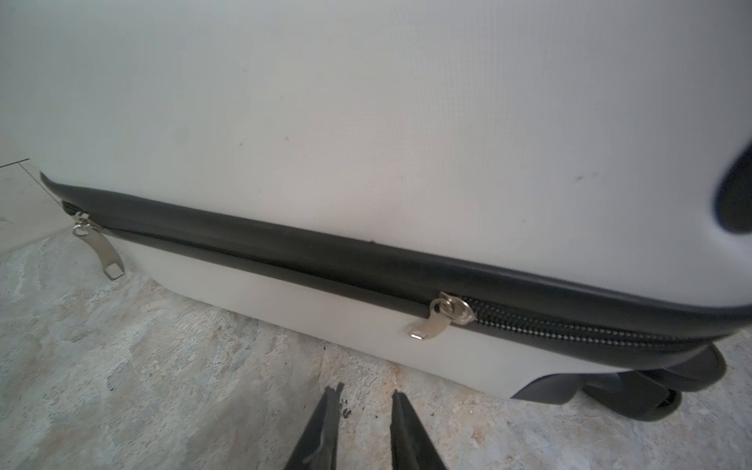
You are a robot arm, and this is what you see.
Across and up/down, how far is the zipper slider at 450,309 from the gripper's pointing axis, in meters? 0.032 m right / 0.027 m up
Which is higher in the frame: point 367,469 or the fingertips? The fingertips
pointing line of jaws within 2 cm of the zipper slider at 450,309 No
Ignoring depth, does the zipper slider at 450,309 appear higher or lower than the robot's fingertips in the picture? Higher
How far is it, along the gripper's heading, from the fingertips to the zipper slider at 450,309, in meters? 0.014 m
